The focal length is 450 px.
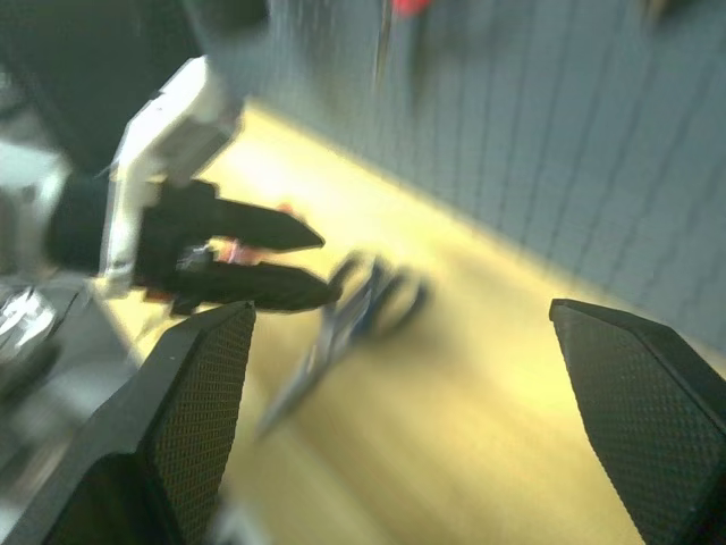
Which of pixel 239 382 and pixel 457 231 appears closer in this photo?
pixel 239 382

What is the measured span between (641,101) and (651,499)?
21.2 centimetres

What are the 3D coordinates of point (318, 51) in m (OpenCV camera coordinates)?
(-0.036, -0.198, 0.397)

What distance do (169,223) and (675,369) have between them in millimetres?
196

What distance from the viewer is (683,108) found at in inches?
8.12

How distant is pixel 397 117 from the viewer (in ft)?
1.21

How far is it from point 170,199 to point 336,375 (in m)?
0.19

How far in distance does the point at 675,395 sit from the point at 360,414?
0.27m

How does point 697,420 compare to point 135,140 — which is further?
point 135,140

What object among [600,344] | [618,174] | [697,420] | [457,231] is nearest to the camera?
[697,420]

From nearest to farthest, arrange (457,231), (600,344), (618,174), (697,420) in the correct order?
(697,420)
(600,344)
(618,174)
(457,231)

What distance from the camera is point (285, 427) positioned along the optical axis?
0.32m

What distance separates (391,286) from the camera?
38.2cm

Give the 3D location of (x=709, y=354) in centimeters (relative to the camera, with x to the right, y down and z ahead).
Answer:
(22.0, 5.1, 27.8)

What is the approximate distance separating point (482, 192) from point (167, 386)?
313mm

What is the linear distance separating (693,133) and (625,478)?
201 mm

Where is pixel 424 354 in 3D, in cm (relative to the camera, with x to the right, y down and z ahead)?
(5.0, 6.1, 33.9)

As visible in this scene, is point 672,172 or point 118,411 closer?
point 118,411

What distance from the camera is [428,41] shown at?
0.962 ft

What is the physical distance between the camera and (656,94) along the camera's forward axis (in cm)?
21.1

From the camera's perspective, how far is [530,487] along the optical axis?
0.27m

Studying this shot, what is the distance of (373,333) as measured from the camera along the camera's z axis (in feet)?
1.17

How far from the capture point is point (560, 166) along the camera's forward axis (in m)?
0.28
